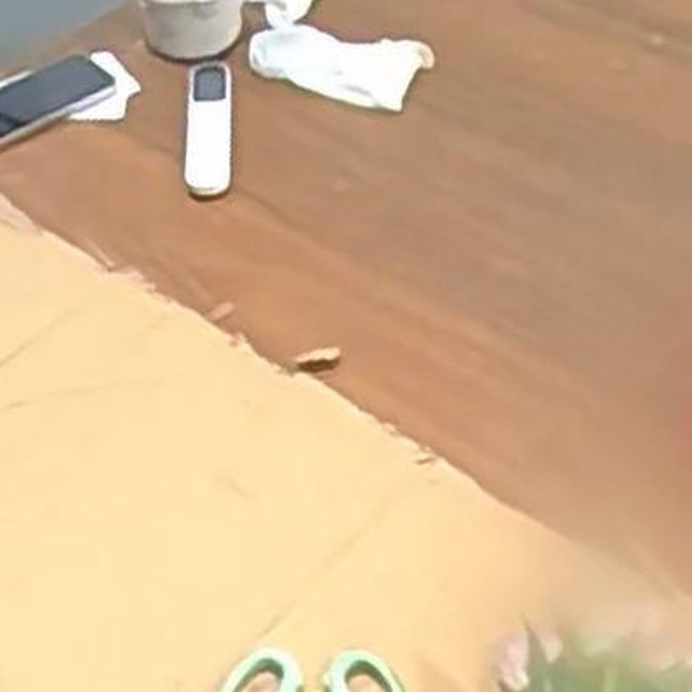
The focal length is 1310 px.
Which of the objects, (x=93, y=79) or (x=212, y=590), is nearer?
(x=212, y=590)

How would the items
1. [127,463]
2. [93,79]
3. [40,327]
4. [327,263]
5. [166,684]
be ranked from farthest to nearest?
[93,79] → [327,263] → [40,327] → [127,463] → [166,684]

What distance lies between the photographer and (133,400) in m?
0.896

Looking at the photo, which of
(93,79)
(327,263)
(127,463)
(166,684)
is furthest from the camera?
(93,79)

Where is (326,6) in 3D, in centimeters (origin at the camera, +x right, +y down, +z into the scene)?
(-2.2, -37.9, 145.4)

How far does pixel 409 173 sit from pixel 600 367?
27.3 cm

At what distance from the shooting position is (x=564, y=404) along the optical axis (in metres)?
0.923

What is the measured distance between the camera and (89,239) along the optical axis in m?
1.068

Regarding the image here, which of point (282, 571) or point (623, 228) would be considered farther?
point (623, 228)

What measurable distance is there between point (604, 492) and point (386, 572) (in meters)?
0.157

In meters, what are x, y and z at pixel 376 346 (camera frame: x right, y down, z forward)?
(0.022, 0.000, 0.966)

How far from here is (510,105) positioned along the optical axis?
1.273 m

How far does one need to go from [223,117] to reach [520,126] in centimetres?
27.6

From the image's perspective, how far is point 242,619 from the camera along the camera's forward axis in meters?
0.760

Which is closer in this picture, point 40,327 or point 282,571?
point 282,571

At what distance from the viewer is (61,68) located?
4.055 ft

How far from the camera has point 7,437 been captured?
86.9 centimetres

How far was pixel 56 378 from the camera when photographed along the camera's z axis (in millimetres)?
907

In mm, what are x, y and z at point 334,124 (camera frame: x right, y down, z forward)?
(-11, -204, 1203)

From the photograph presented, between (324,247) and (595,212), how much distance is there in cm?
22.8

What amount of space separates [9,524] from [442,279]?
0.386 meters

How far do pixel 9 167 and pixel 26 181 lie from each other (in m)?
0.026

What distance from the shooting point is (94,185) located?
1092 millimetres
